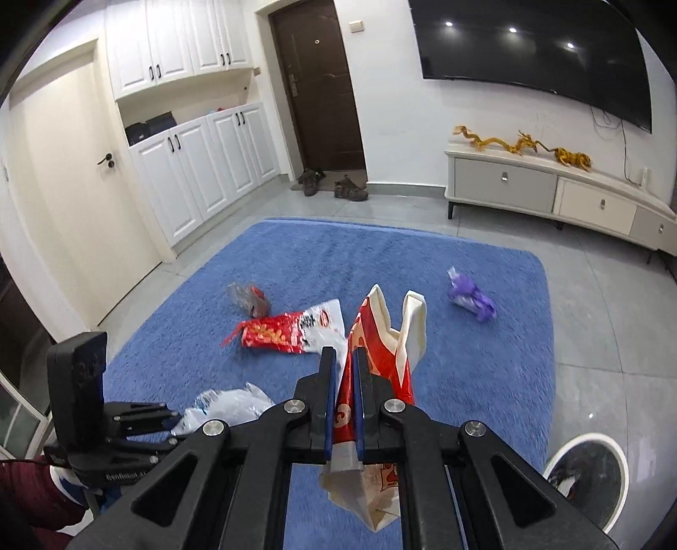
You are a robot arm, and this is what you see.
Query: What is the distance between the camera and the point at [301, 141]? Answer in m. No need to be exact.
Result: 2.40m
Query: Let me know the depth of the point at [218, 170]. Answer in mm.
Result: 1837mm
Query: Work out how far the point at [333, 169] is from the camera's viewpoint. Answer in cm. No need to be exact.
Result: 248cm
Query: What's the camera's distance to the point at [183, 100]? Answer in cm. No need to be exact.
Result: 144cm
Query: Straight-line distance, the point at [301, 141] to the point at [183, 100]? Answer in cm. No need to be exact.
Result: 131cm
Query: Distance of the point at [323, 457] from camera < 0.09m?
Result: Yes
